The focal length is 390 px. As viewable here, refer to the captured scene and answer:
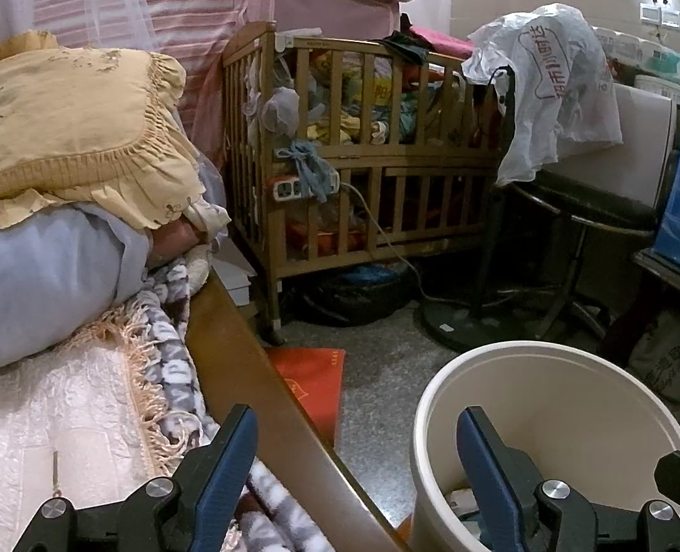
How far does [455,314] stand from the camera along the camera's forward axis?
1200 mm

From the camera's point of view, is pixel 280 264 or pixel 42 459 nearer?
pixel 42 459

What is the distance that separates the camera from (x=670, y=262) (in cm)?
65.1

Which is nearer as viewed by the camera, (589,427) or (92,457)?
(92,457)

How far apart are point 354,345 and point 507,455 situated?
104.2 cm

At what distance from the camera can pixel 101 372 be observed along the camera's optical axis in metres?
0.289

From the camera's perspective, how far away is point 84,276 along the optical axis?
32.1 cm

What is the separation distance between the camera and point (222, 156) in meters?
1.335

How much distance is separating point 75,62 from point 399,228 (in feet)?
3.149

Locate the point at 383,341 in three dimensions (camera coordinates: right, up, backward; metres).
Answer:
(0.130, -0.194, -1.136)

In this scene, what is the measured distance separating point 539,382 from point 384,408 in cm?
57.6

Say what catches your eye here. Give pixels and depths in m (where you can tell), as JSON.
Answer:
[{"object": "white plastic bag", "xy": [550, 75], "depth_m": 0.728}, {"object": "orange-red bag", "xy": [315, 388], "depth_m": 0.799}, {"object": "black stool", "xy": [582, 206], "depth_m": 0.855}, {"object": "wooden bed rail", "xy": [300, 444], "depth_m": 0.255}, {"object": "wooden crib", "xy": [362, 163], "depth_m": 0.999}, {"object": "yellow frilled pillow", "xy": [24, 144]}]

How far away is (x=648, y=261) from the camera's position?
0.698 metres

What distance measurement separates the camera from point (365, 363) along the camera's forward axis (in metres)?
1.041

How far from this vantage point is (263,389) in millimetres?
304

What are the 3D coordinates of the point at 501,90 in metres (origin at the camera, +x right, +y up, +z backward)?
(0.456, 0.553, -0.962)

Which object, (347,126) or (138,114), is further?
(347,126)

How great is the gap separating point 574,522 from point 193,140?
1.506 metres
